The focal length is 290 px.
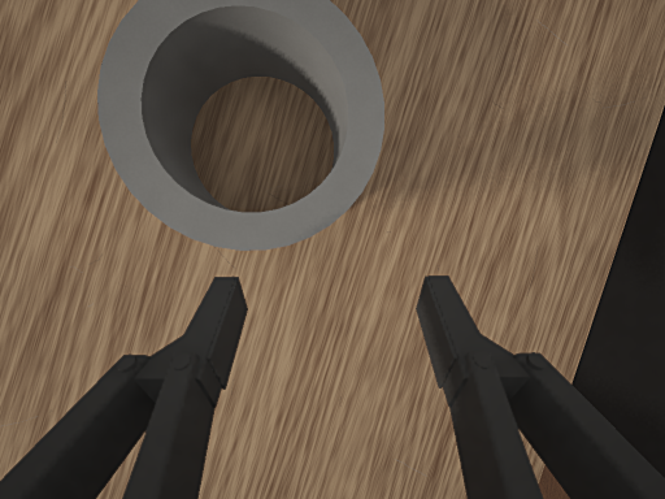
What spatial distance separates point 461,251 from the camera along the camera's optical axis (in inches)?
6.77

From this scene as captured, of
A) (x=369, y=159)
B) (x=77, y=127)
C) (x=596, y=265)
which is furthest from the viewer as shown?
(x=596, y=265)

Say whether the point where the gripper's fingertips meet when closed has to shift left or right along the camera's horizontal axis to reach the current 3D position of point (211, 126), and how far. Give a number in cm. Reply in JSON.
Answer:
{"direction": "left", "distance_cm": 6.4}

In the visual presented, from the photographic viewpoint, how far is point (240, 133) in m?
0.155

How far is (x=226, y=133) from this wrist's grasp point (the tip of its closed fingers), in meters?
0.105

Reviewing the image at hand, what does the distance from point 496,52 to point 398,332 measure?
17.3 centimetres

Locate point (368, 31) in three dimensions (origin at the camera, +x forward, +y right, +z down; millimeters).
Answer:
(159, 20, -120)

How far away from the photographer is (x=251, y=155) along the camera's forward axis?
156 millimetres

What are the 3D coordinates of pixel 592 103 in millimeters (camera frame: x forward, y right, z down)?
(177, 159, -89)

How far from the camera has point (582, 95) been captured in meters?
0.176

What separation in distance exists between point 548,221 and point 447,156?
7.6 centimetres

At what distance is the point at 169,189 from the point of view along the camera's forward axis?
0.107 metres

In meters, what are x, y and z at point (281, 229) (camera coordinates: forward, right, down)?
(0.112, -0.020, -0.008)

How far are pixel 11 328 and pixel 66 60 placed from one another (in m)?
0.138

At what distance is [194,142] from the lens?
0.152 m

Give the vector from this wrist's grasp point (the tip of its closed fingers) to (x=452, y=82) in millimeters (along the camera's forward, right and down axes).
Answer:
(51, 69, -113)

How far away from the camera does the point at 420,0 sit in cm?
16.2

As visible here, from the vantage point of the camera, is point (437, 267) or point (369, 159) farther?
point (437, 267)

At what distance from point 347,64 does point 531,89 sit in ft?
0.425

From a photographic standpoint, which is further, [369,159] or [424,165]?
[424,165]

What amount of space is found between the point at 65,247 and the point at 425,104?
0.680 ft

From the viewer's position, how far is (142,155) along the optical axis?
0.105 metres

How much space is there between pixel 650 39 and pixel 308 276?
255mm

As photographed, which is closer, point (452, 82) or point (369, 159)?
point (369, 159)

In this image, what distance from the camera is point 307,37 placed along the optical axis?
11.3 cm

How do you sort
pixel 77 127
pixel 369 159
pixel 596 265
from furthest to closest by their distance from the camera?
1. pixel 596 265
2. pixel 77 127
3. pixel 369 159
